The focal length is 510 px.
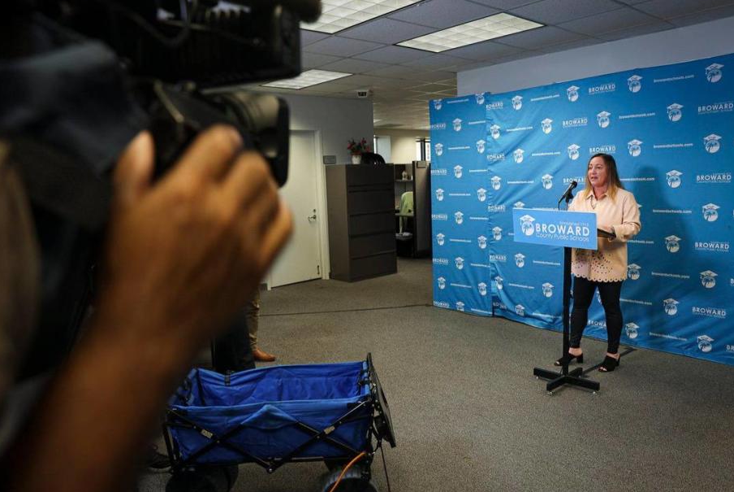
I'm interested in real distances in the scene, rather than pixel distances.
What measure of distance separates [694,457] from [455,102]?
3.84 meters

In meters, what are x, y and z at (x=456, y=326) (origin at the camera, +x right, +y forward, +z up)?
(0.88, 5.01, -0.79)

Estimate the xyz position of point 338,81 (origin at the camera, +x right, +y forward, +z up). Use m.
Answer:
(-0.35, 6.46, 2.07)

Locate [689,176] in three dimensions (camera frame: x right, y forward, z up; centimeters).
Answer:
(248, 390, 53)

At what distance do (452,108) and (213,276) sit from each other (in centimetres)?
531

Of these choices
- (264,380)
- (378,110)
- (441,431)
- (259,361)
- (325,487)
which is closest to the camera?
(325,487)

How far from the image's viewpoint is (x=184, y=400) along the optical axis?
2.16 metres

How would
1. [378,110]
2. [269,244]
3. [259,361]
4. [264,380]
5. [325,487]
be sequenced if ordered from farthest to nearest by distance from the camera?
[378,110] → [259,361] → [264,380] → [325,487] → [269,244]

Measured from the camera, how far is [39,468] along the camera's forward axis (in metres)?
0.36

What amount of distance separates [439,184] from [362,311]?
5.41 feet

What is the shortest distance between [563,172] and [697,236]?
1191mm

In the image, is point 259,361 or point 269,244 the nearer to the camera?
point 269,244

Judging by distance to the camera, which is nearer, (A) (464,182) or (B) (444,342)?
(B) (444,342)

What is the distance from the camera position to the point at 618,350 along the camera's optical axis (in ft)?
12.8

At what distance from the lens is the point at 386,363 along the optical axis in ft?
13.4

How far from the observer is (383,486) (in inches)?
96.0

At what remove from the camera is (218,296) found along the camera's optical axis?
37cm

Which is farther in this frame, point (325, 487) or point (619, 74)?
point (619, 74)

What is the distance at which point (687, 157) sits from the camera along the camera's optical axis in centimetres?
390

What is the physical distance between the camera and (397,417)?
3.13m

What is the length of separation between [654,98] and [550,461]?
9.85ft

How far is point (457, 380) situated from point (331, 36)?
3047 millimetres

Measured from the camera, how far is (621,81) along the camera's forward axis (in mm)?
4199
